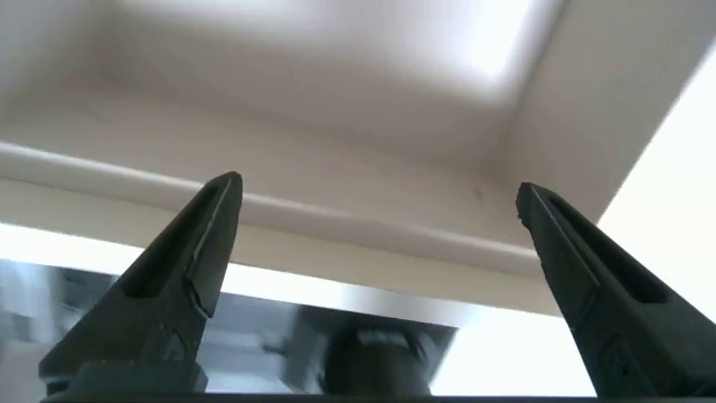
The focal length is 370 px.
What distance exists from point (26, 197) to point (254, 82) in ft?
0.569

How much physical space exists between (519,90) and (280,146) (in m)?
0.202

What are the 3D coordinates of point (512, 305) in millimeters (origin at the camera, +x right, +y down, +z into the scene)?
(84, 56, 195)

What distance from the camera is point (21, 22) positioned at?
196 mm

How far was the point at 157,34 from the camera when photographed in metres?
0.276

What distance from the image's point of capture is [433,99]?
315 millimetres

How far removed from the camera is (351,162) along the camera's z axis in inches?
11.00

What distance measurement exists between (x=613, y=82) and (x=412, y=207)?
0.138 m

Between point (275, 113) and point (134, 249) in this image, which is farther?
point (275, 113)

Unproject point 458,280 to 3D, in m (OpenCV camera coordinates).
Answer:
(0.056, 0.044, 0.201)

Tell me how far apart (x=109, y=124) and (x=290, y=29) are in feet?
0.479

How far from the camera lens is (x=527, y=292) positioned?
0.207 m

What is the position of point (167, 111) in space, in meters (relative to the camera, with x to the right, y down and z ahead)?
(-0.142, -0.067, 0.272)

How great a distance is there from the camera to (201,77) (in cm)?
29.1

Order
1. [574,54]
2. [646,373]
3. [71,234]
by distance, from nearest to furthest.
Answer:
[646,373]
[71,234]
[574,54]

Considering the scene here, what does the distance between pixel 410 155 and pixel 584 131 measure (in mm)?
141

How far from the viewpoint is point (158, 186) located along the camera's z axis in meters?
0.191

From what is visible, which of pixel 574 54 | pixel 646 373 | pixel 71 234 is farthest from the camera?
pixel 574 54

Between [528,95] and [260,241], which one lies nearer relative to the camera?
[260,241]

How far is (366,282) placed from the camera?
180 millimetres

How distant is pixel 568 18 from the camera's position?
260 millimetres

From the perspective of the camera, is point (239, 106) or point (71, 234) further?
point (239, 106)

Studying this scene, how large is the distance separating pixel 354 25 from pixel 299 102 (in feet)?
0.246
